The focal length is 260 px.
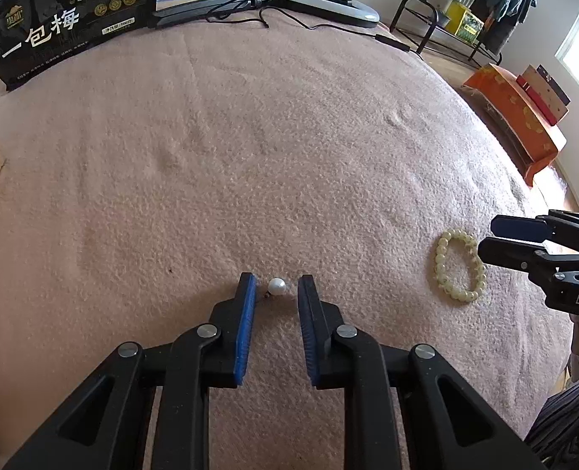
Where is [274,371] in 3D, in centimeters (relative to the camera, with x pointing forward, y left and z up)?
(11.1, 0.6, -6.5)

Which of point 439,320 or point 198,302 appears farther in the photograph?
point 439,320

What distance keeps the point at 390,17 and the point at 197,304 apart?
233.1 centimetres

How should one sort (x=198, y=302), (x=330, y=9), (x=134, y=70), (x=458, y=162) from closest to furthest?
(x=198, y=302) < (x=134, y=70) < (x=458, y=162) < (x=330, y=9)

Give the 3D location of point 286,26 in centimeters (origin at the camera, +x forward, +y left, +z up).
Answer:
(27.3, 0.0, 28.6)

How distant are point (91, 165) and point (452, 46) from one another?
9.547 ft

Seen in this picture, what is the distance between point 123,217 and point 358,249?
135 millimetres

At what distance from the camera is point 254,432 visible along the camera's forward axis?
9.6cm

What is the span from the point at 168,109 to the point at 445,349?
25.6cm

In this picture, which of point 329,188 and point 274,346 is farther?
point 329,188

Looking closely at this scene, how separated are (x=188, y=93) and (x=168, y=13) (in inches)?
6.74

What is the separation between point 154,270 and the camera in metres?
0.116

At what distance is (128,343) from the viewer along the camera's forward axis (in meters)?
0.068

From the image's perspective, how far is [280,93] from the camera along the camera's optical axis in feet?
0.636

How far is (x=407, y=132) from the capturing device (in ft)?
0.704

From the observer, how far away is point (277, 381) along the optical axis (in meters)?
0.109

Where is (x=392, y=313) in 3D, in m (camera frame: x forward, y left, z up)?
(0.137, -0.060, -0.046)

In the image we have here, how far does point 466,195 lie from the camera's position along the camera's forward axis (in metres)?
0.201

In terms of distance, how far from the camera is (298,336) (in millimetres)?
121

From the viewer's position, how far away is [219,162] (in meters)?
0.152

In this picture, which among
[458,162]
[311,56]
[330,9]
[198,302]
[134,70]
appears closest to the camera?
[198,302]

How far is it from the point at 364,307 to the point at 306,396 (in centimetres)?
5.6

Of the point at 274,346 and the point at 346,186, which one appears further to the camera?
the point at 346,186
